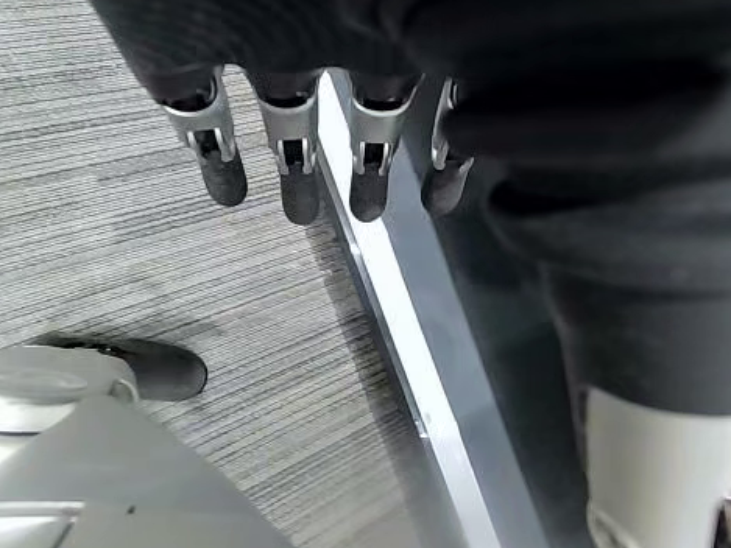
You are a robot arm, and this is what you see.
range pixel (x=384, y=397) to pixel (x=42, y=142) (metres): 0.48
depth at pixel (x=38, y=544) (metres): 0.12
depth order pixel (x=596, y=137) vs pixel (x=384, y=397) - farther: pixel (x=384, y=397)
